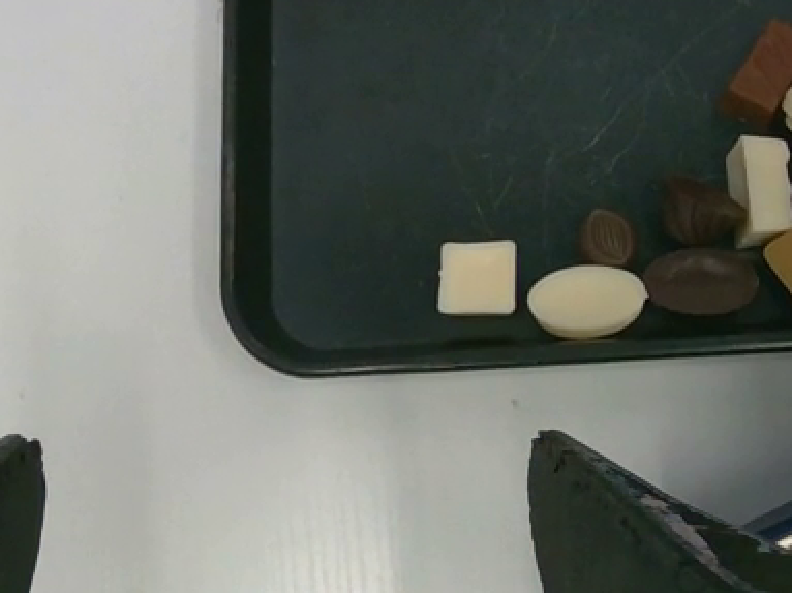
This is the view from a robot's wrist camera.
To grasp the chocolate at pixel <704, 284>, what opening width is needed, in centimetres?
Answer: 2.3
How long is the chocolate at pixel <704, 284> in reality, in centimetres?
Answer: 3.6
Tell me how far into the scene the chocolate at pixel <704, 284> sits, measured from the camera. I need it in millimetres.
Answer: 306
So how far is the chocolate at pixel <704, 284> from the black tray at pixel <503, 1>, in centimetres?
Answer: 14.7
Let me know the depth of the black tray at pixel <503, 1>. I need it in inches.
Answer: 14.5
